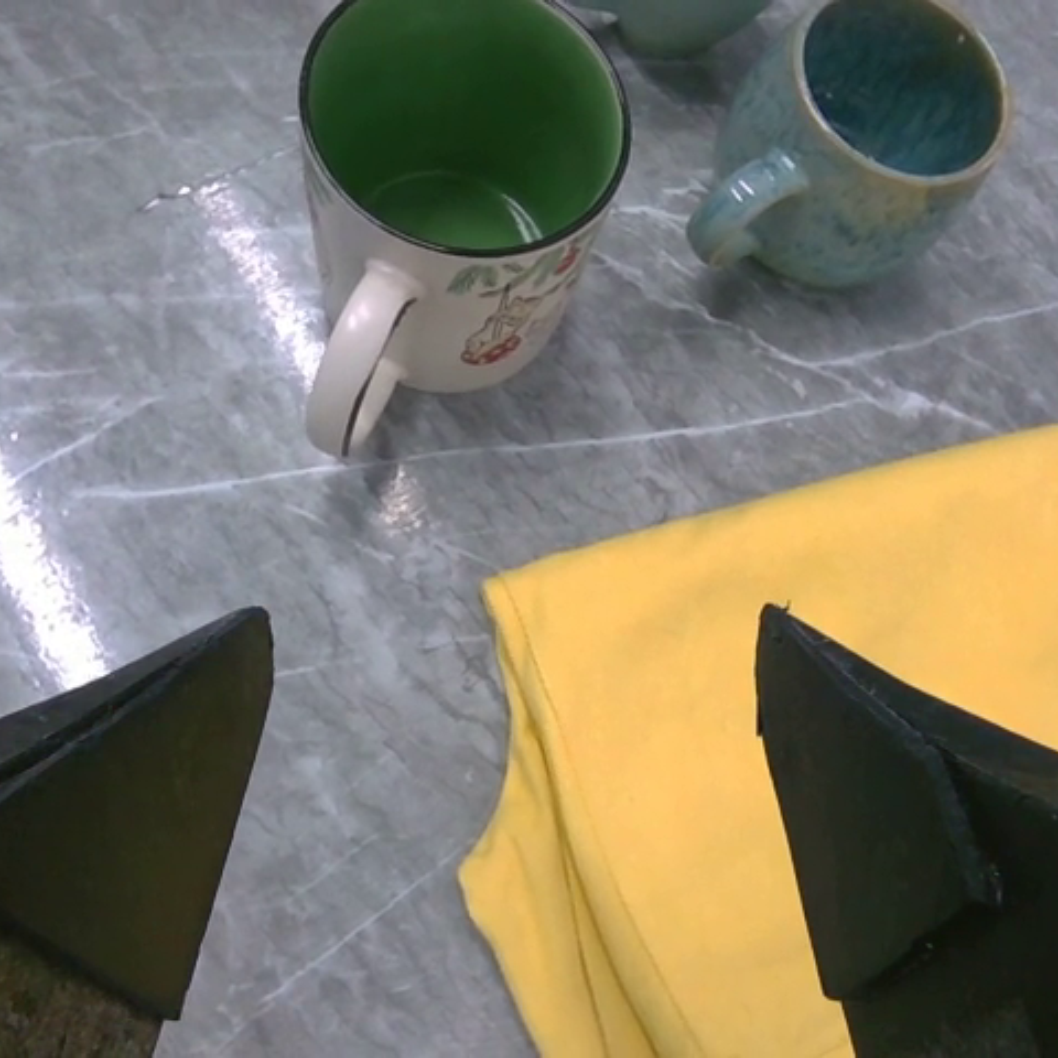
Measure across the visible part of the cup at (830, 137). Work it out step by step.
Real span: about 9.7 cm
Edge pixels: (745, 80), (951, 217)
Span in pixels = sqrt((951 - 745)^2 + (217 - 80)^2) = 247 px
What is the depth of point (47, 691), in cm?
30.3
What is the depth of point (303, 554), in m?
0.329
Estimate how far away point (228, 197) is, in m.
0.357
